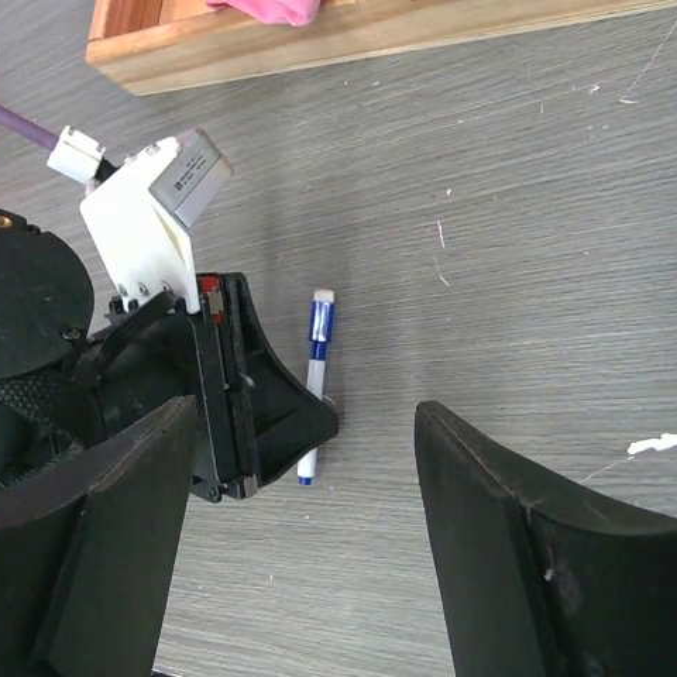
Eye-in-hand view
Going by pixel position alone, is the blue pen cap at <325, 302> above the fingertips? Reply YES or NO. YES.
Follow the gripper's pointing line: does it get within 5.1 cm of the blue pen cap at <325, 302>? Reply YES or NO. NO.
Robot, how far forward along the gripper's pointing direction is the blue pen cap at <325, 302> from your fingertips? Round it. 14 cm.
